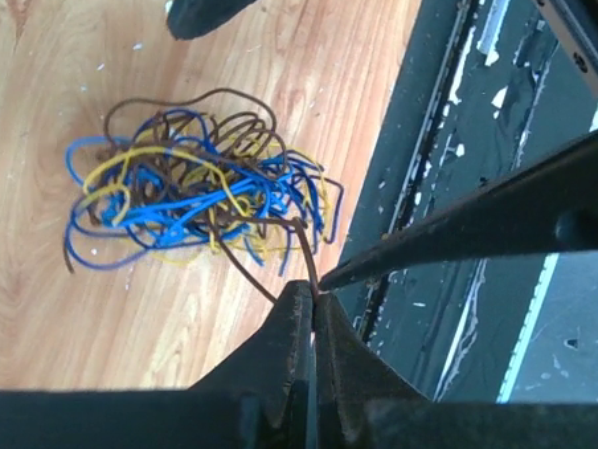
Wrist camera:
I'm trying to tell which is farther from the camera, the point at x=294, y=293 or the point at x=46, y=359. the point at x=46, y=359
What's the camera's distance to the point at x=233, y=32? ~309 mm
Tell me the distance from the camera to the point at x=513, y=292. ~401 mm
